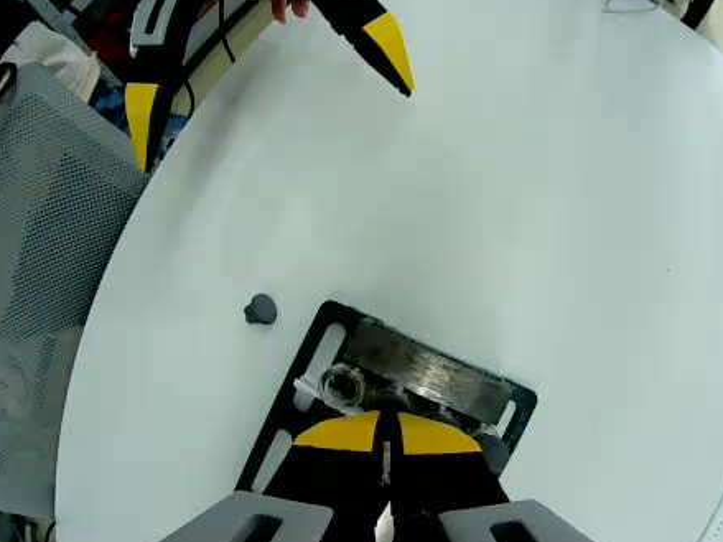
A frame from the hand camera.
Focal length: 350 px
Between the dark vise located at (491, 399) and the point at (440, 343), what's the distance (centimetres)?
Approximately 5.4 cm
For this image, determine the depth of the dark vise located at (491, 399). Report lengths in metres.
Approximately 0.144 m
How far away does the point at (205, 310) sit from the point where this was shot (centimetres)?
Approximately 21.6 cm
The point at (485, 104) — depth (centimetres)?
Approximately 22.3 cm
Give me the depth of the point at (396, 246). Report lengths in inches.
Approximately 8.2 in
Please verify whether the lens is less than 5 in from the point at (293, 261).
No
